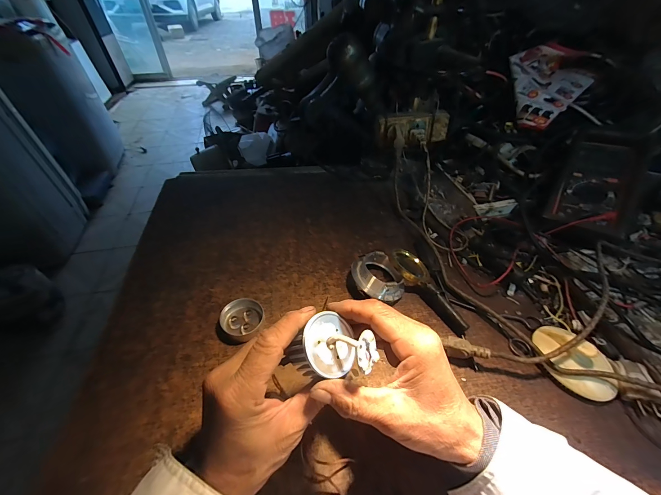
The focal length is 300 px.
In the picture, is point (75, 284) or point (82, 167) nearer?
point (75, 284)

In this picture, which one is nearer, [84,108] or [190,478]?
[190,478]

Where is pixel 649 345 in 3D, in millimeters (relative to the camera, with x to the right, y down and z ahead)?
(388, 119, 360)

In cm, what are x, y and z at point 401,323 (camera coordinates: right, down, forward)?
(5.5, 5.9, 23.0)

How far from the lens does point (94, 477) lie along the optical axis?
270mm

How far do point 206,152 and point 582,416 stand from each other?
1.52 metres

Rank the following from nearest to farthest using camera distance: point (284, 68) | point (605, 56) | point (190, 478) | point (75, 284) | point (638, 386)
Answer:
point (190, 478) < point (638, 386) < point (605, 56) < point (75, 284) < point (284, 68)

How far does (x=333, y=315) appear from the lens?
0.822ft

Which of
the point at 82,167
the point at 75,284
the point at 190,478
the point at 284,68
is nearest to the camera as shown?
the point at 190,478

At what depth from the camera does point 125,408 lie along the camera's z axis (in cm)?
31.2

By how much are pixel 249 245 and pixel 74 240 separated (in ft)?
5.03

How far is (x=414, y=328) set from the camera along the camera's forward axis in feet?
0.74

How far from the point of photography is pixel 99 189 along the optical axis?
5.809 ft

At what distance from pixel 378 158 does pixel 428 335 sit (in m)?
0.51

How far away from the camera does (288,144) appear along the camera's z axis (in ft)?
6.57

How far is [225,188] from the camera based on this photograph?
0.60 metres

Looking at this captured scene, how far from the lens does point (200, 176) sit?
0.64 metres

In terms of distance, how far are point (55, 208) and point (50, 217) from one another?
71mm

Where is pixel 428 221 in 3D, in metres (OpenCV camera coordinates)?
(0.185, -0.049, 0.558)

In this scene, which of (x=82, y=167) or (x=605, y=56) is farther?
(x=82, y=167)

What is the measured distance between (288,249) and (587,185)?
514 millimetres

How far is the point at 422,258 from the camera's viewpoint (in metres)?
0.48

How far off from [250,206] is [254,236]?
83 millimetres
